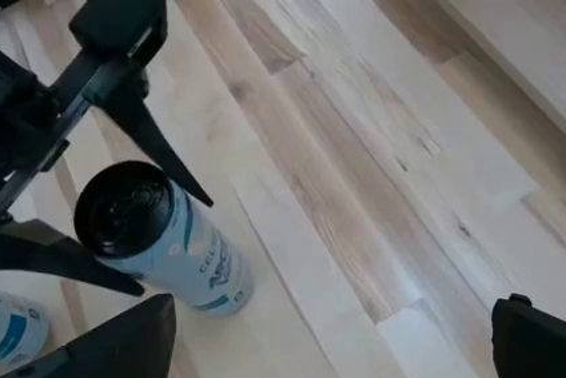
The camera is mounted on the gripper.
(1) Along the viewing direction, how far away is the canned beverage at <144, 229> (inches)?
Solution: about 8.5 inches
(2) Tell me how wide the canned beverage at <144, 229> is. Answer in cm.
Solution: about 4.9 centimeters
